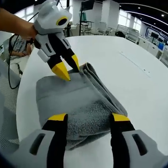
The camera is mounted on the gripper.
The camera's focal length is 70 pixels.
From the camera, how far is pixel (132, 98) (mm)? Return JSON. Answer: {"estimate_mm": 197}
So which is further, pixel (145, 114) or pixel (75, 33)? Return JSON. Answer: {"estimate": "pixel (75, 33)"}
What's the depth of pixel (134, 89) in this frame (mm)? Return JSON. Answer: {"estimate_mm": 219}
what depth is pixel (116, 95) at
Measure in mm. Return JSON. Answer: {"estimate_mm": 205}
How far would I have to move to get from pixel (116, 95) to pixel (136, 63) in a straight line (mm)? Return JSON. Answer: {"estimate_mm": 301}
